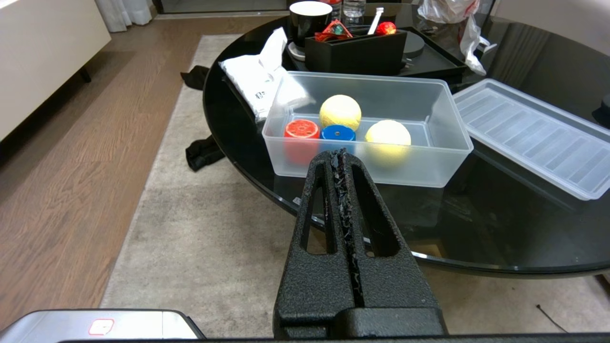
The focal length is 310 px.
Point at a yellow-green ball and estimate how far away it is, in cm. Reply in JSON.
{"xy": [340, 110], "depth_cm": 45.8}
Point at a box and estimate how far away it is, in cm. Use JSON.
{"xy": [407, 100], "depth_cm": 49.7}
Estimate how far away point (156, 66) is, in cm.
157.5
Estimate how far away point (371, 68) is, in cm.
59.2
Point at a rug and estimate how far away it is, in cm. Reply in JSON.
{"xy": [202, 258], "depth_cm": 79.7}
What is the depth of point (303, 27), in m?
0.635
